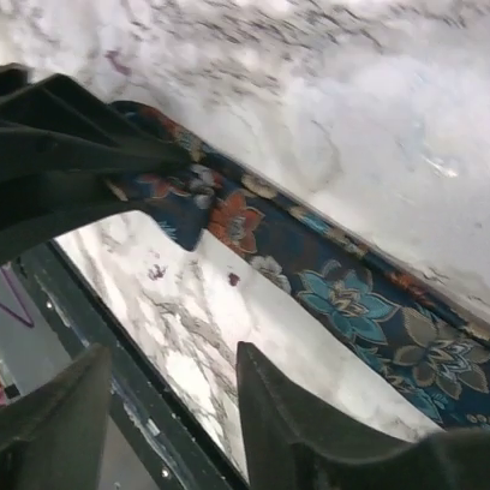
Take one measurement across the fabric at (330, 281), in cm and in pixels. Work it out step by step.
Real span ≈ 3.4 cm
Opposite edges: (310, 313), (358, 240)
Span in pixels = √((358 - 310)² + (313 - 240)²) = 87 px
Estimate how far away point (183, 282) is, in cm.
30.3
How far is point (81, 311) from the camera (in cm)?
49.1
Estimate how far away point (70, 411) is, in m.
0.098
